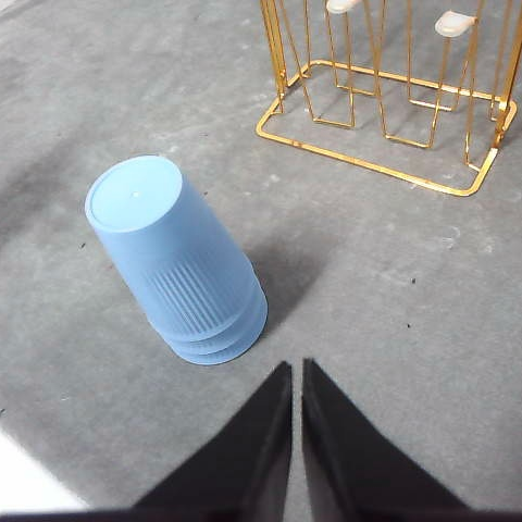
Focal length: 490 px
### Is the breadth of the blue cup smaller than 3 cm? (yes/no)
No.

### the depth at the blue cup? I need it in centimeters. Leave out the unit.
28.3

